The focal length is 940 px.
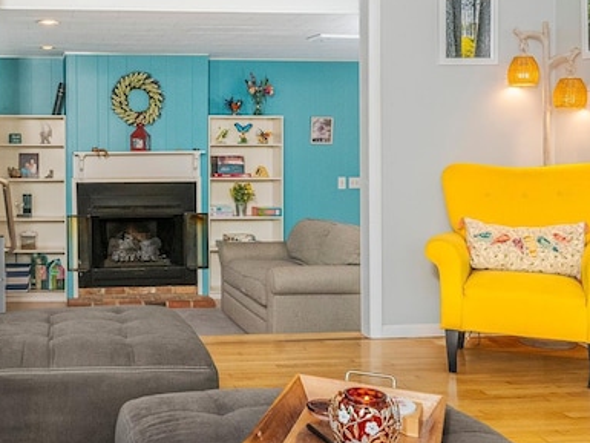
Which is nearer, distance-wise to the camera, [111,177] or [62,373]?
[62,373]

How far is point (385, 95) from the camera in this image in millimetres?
5287

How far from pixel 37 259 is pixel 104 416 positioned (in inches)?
270

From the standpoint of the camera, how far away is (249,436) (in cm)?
205

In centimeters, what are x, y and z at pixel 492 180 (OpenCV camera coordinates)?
(105, -22, 508)

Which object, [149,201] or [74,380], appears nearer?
[74,380]

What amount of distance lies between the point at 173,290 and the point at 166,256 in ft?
1.26

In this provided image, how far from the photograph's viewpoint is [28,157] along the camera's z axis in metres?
9.39

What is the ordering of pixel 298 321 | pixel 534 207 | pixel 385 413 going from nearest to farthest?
pixel 385 413
pixel 534 207
pixel 298 321

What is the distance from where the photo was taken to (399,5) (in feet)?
17.3

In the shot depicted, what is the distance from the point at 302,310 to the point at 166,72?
156 inches

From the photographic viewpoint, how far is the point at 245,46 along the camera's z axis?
8.91 meters

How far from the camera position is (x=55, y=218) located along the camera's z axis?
940 centimetres

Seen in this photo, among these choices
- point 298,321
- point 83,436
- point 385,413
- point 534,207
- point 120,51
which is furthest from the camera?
point 120,51

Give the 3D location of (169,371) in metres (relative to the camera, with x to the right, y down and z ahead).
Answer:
(-0.40, 0.47, 2.95)

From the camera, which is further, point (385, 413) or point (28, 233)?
point (28, 233)

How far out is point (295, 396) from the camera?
90.6 inches

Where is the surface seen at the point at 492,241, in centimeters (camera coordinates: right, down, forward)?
(98, 10, 474)

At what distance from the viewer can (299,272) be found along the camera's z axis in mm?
6465

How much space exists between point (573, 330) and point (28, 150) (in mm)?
6583

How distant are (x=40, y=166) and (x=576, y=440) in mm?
7152

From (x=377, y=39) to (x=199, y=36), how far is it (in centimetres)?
322

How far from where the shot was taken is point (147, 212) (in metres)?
9.46
